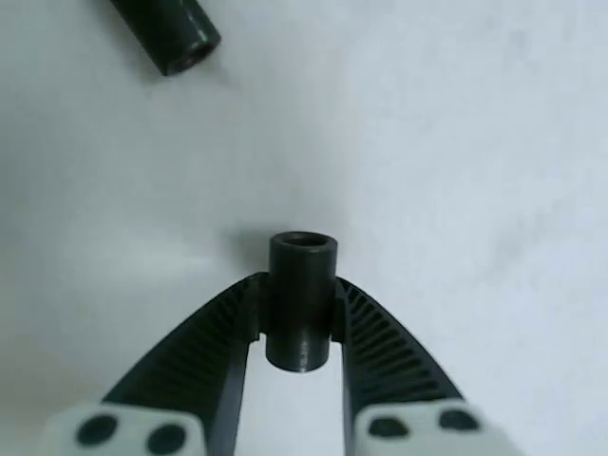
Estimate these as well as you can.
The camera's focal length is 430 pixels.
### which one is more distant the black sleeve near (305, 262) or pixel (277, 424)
pixel (277, 424)

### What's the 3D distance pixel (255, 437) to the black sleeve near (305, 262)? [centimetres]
8

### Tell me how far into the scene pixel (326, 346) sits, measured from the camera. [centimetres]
13

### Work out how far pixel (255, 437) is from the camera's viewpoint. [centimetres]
16

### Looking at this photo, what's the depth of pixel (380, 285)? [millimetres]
136

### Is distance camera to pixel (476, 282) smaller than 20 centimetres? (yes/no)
Yes.

